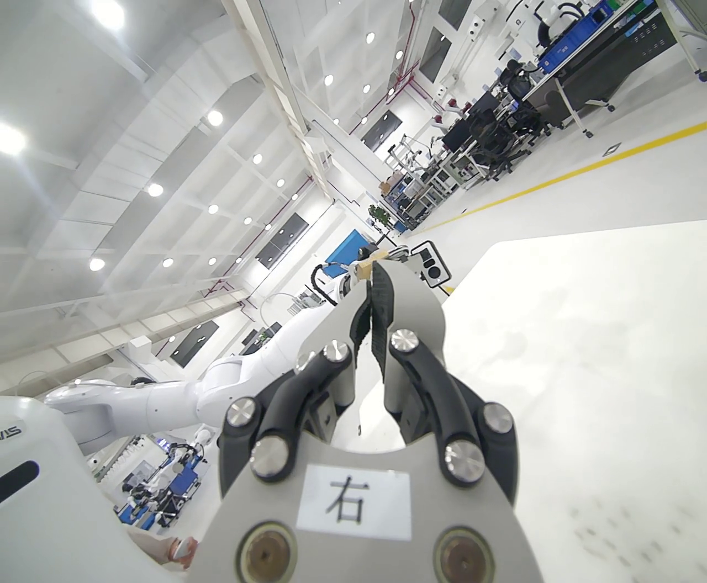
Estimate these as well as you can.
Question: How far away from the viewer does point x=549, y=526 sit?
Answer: 20.6 cm.

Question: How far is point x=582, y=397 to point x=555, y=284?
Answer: 21.3 cm.

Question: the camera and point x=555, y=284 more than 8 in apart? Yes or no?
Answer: Yes.

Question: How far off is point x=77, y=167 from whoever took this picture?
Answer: 276.2 cm.

